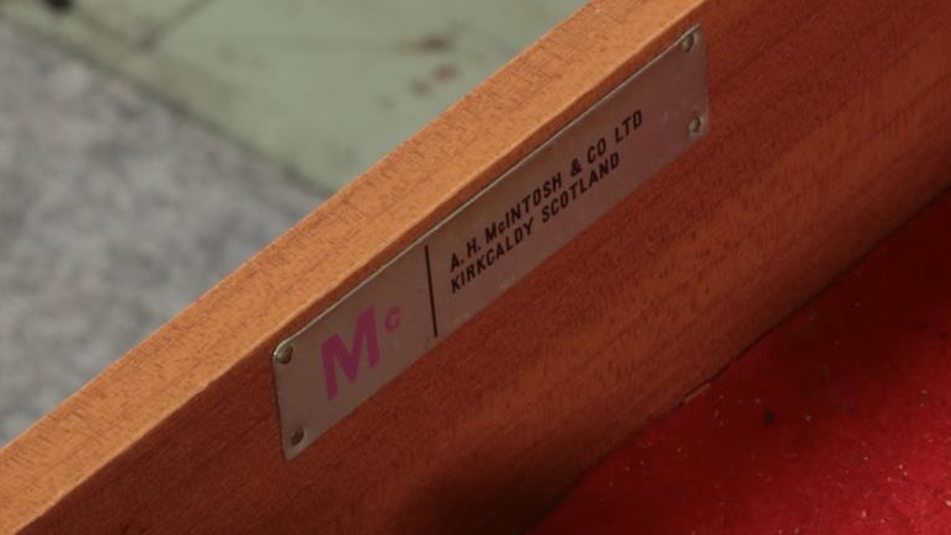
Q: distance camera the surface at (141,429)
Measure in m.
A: The camera is 0.446 meters from the surface at (141,429).
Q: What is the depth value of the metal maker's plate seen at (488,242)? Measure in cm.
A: 47.8 centimeters or so.
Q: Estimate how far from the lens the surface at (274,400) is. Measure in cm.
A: About 46.1 centimeters.
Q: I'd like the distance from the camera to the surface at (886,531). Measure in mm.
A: Roughly 514 millimeters.
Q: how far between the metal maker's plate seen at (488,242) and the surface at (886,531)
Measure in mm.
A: roughly 69 millimeters
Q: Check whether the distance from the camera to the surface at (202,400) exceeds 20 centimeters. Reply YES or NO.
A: YES.
